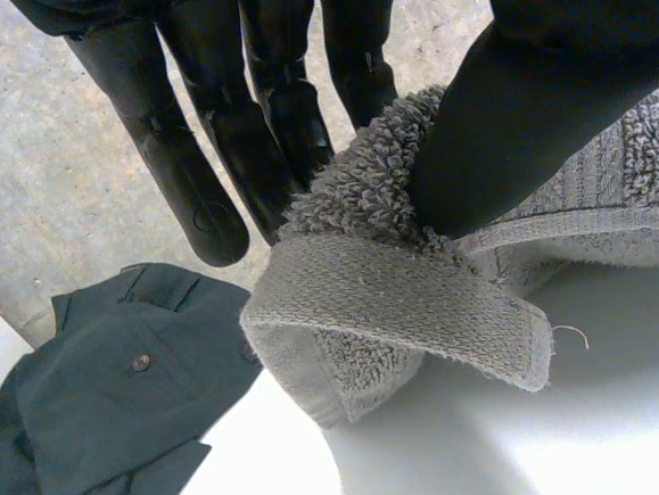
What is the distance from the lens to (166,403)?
1.193 feet

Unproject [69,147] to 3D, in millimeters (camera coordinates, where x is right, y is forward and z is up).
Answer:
(-322, 559, 124)

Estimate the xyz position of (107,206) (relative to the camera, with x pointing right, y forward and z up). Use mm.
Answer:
(-287, 583, 53)

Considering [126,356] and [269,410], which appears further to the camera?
[126,356]

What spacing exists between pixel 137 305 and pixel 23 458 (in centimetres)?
15.6

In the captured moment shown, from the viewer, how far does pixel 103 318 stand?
0.43 meters

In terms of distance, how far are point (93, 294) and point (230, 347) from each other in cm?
23.6

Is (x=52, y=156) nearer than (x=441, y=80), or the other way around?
(x=52, y=156)

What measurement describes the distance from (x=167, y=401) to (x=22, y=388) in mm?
147

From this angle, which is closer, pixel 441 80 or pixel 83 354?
pixel 83 354

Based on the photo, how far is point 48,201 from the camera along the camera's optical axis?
1.852 ft

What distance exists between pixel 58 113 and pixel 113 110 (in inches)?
2.43

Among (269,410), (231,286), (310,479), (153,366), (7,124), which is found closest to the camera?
(310,479)

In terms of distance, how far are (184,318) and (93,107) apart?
1.043 feet

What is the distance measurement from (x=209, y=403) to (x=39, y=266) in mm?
360

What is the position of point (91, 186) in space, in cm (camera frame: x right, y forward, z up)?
(-30.3, 57.4, 7.8)

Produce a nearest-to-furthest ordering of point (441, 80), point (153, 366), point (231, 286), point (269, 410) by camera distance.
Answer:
point (269, 410)
point (153, 366)
point (231, 286)
point (441, 80)

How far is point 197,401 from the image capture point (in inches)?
14.42

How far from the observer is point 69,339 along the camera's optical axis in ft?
1.38

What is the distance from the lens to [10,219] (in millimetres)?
557

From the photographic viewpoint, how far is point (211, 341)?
0.40 metres

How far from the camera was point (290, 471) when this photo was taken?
269 mm

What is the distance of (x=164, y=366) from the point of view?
1.285 feet
